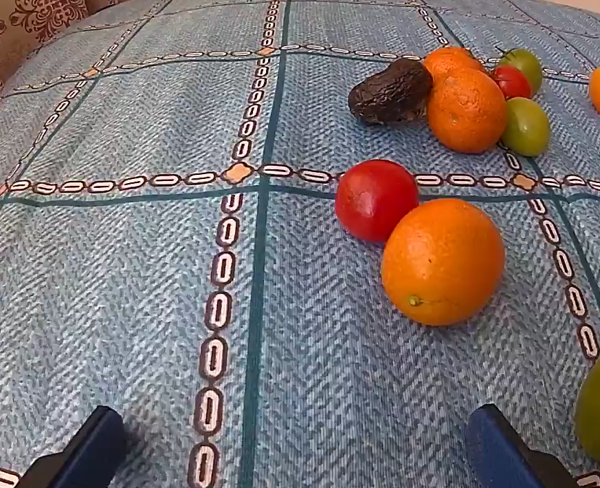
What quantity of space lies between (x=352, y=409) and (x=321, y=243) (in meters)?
0.06

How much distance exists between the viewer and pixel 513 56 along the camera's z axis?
0.22 metres

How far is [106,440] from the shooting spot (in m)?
0.09

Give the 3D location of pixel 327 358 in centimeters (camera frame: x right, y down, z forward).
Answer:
(0.8, 3.3, 11.9)

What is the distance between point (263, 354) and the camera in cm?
12.0

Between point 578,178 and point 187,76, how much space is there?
0.22m

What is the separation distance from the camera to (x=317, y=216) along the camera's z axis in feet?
0.52

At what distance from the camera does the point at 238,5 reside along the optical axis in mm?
335

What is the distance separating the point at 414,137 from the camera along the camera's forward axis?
7.73 inches

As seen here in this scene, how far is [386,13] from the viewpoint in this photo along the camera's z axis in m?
0.32

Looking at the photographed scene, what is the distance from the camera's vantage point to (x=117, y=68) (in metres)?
0.26

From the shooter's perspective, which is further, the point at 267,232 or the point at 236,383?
the point at 267,232

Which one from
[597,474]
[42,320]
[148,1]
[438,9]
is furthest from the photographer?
[148,1]

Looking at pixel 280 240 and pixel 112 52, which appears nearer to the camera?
pixel 280 240

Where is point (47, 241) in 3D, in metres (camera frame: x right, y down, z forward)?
(-0.104, -0.003, 0.153)

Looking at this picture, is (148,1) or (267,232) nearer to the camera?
(267,232)

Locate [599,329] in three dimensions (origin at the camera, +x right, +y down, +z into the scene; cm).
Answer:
(10.8, 2.7, 12.2)

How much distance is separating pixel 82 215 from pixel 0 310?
5.4cm

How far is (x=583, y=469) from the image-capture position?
91mm

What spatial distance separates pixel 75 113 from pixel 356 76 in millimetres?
169

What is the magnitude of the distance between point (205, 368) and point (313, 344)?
1.28 inches

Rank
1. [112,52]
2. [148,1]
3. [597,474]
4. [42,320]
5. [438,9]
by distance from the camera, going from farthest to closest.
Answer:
[148,1] → [438,9] → [112,52] → [42,320] → [597,474]

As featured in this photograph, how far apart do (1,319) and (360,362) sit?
0.427 feet
